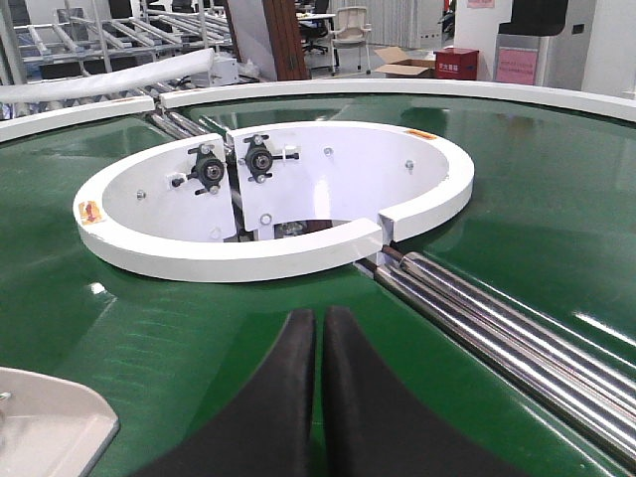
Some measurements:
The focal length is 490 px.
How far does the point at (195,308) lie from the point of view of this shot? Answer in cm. 53.3 centimetres
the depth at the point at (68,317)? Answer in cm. 53.5 centimetres
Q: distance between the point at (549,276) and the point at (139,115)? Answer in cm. 120.9 centimetres
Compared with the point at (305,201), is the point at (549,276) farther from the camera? no
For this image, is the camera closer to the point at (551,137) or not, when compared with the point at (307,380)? no
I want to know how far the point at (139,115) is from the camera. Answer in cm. 141.6 centimetres
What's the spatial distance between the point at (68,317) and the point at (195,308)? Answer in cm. 13.7 centimetres
